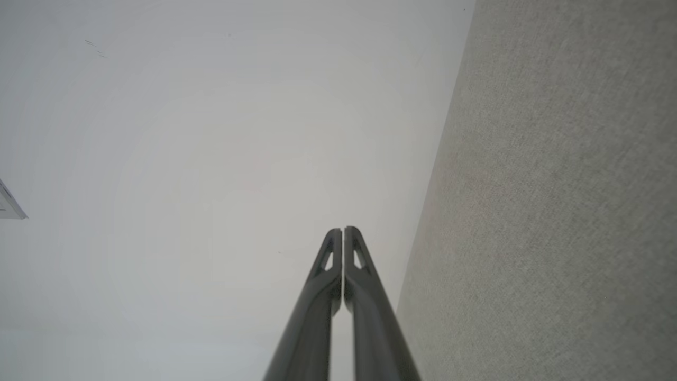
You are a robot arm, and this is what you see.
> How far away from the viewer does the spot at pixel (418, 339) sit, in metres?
Roughly 0.423m.
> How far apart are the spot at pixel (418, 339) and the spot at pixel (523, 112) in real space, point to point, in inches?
Roughly 15.0in.
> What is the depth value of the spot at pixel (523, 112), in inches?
Roughly 7.7in.
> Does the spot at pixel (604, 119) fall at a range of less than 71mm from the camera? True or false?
False.
